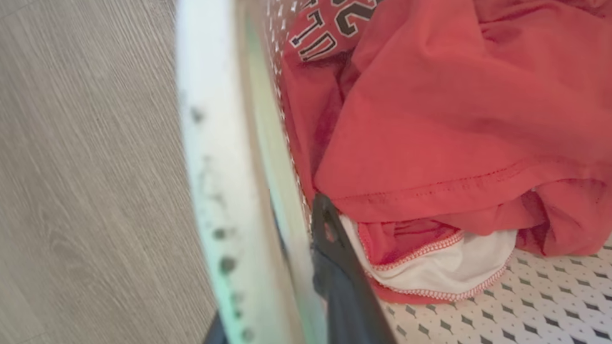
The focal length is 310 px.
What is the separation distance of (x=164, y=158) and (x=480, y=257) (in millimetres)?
298

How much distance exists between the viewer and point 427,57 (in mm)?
111

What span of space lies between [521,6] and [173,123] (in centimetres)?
30.5

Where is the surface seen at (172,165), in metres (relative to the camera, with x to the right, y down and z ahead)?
(-0.142, -0.007, 0.325)

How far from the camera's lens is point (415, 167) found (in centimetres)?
14.4

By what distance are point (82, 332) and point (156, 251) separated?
0.132 meters

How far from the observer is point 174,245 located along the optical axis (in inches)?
13.29

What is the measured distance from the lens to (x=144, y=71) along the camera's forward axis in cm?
31.1

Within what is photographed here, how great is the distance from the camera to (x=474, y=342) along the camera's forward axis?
0.150m

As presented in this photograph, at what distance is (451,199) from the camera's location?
14.8 cm

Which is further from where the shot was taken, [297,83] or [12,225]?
[12,225]

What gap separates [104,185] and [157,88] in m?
0.117

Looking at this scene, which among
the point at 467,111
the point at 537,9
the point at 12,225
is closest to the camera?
the point at 467,111

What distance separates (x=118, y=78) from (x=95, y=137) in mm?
66

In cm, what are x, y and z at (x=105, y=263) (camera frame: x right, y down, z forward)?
(-22.1, 10.1, 33.5)

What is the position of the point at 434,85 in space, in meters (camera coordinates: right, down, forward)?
(0.051, -0.035, 0.120)

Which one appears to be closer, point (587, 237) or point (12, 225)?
point (587, 237)

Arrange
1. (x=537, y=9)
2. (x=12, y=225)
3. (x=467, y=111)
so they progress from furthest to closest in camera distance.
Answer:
(x=12, y=225)
(x=537, y=9)
(x=467, y=111)

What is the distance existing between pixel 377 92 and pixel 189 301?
32.7 centimetres

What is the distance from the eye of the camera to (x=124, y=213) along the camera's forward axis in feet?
1.077

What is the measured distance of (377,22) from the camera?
137 millimetres

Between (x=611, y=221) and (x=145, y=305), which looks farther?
(x=145, y=305)

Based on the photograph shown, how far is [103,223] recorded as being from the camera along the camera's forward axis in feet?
1.076
